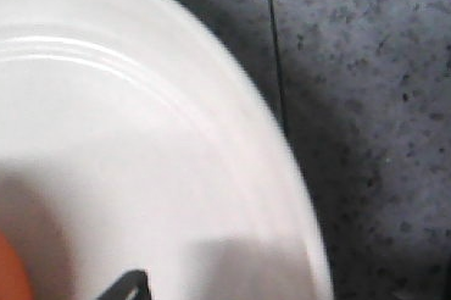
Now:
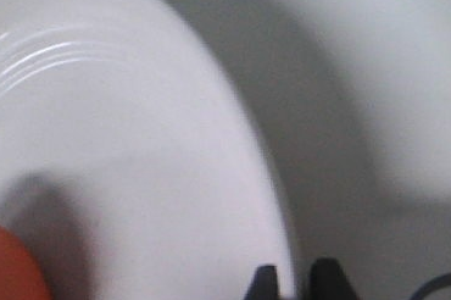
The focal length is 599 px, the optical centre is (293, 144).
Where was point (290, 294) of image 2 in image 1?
on the gripper
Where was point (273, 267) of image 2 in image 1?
on the gripper
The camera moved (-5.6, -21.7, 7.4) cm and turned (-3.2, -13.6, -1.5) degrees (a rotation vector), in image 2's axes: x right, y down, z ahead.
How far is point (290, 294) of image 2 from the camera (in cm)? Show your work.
Match in image 1: it moves with the camera, so can't triangulate
Depth: about 10.0 cm
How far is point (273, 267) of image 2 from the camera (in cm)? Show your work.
Match in image 1: it moves with the camera, so can't triangulate
Depth: about 11.1 cm
